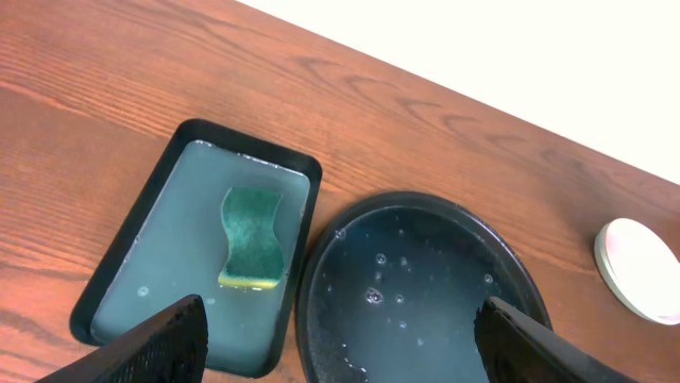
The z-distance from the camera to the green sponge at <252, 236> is 16 inches.
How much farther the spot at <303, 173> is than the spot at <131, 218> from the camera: 5 inches.
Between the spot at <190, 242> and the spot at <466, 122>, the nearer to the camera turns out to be the spot at <190, 242>.
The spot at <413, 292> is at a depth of 18 inches.
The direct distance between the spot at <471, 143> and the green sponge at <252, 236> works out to 18 inches.
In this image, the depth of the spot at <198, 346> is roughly 4 inches.
